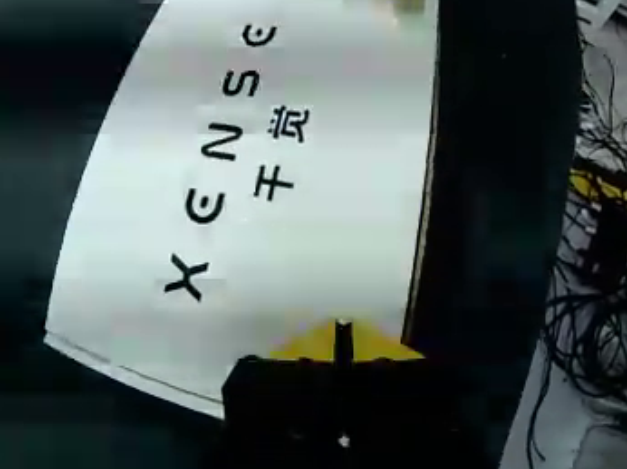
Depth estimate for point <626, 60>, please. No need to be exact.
Approximately 102 cm.
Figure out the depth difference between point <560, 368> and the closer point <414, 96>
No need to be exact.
Approximately 59 cm.
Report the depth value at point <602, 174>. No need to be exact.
Approximately 89 cm.
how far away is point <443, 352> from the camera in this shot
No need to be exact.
Approximately 16 cm.
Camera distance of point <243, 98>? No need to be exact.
Approximately 14 cm.
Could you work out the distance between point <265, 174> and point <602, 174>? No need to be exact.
Approximately 116 cm.
